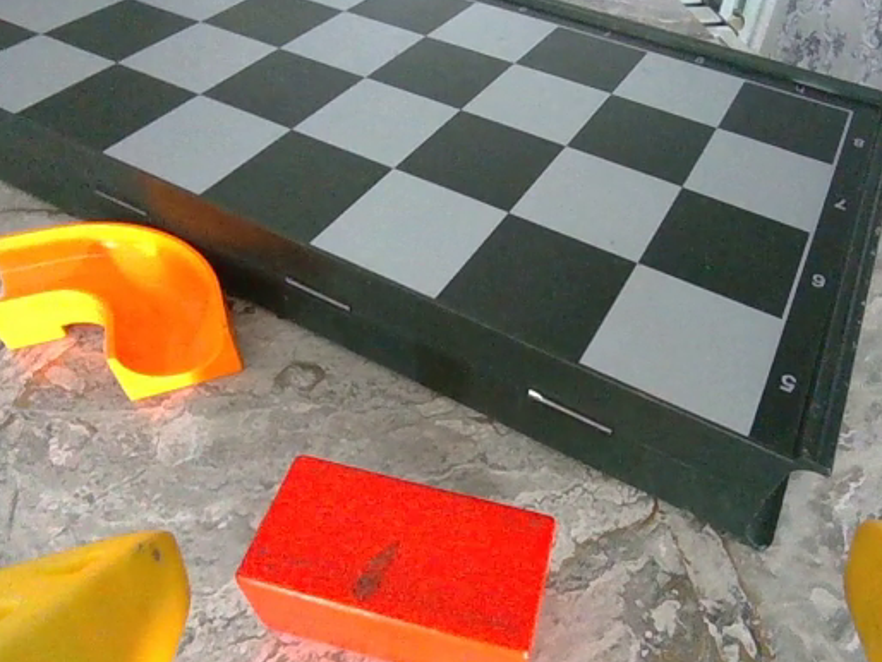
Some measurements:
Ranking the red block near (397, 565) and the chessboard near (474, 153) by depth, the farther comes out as the chessboard.
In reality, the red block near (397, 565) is 4 cm wide.
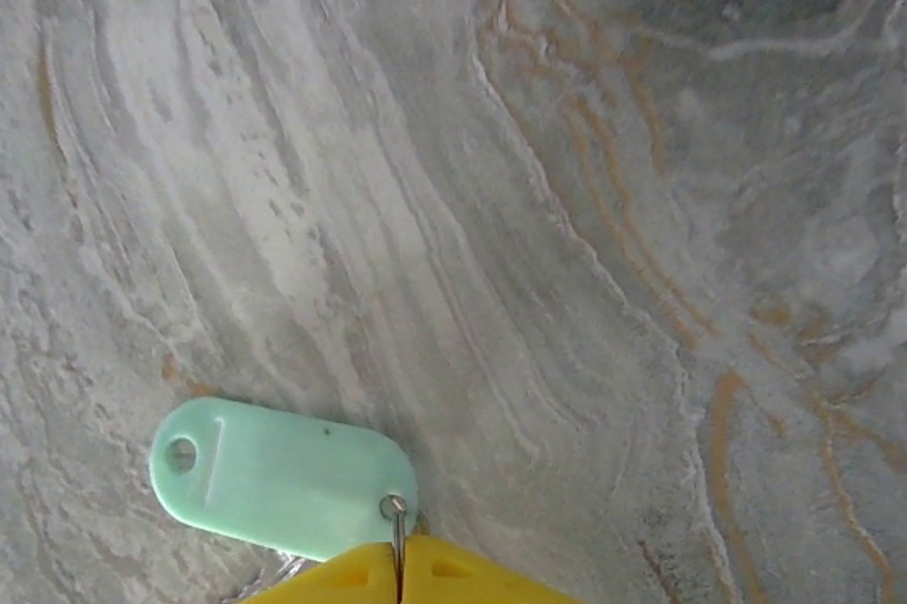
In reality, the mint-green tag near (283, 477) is 2 cm wide.
